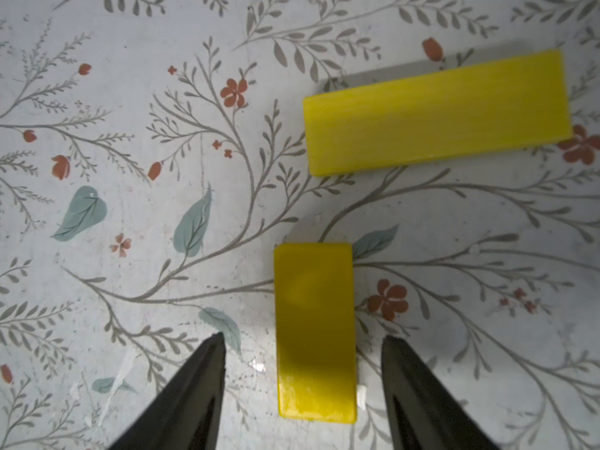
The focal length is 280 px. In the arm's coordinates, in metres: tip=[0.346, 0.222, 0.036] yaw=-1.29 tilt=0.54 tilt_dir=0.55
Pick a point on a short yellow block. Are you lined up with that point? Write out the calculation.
Short yellow block: at (316, 328)
Spot straight below the gripper: (312, 340)
Gap right in the picture ≈ 0.001 m
Gap up in the picture ≈ 0.004 m
Picture right, in the arm's axes = (cos(yaw), sin(yaw)) = (cos(-1.29), sin(-1.29)) = (0.277, -0.961)
Picture up, in the arm's axes = (-sin(yaw), cos(yaw)) = (0.961, 0.277)
Move = gap right × picture right + gap up × picture up = 0.001 × (0.277, -0.961) + 0.004 × (0.961, 0.277) = (0.004, 0.000) m
Goal = tip + move = (0.346, 0.222) + (0.004, 0.000) = (0.350, 0.222) m
Distance to move = √(0.004² + 0.000²) = 0.004 m
Lined up (within 0.02 m)? 0.004 < 0.02, so yes
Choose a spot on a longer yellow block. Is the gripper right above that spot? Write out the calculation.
Longer yellow block: at (436, 114)
Spot straight below the gripper: (312, 340)
Gap right in the picture ≈ 0.045 m
Gap up in the picture ≈ 0.077 m
Picture right, in the arm's axes = (cos(yaw), sin(yaw)) = (cos(-1.29), sin(-1.29)) = (0.277, -0.961)
Picture up, in the arm's axes = (-sin(yaw), cos(yaw)) = (0.961, 0.277)
Move = gap right × picture right + gap up × picture up = 0.045 × (0.277, -0.961) + 0.077 × (0.961, 0.277) = (0.086, -0.022) m
Goal = tip + move = (0.346, 0.222) + (0.086, -0.022) = (0.432, 0.200) m
Distance to move = √(0.086² + (-0.022)²) = 0.089 m
Lined up (within 0.02 m)? 0.089 ≥ 0.02, so no
